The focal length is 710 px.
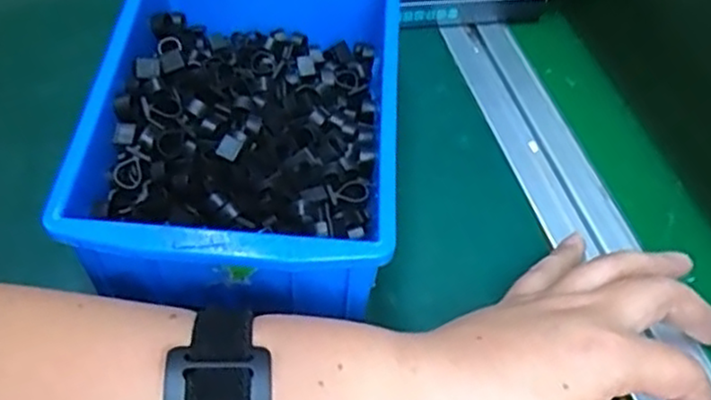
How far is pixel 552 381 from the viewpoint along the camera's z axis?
0.243m

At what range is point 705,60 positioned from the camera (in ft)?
1.530

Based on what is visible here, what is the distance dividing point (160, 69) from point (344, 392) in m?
0.189

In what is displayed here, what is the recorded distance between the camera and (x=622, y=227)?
371 mm

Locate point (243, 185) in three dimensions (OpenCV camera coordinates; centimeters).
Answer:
(-4.9, -0.5, 30.8)

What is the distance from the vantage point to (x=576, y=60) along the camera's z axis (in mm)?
456

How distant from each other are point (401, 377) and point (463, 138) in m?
0.189

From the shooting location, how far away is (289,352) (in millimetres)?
245

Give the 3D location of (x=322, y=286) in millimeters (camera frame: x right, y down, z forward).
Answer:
(-14, 36, 289)

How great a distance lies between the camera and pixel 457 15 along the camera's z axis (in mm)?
466

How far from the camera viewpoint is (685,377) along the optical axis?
261 mm

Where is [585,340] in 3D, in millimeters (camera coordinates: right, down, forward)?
(81, 50, 251)

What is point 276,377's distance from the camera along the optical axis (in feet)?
0.775

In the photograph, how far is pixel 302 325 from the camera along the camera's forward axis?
0.854 feet

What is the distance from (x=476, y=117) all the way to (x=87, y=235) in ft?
0.779

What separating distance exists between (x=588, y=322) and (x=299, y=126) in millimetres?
163

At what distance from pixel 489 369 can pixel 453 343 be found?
0.062 feet
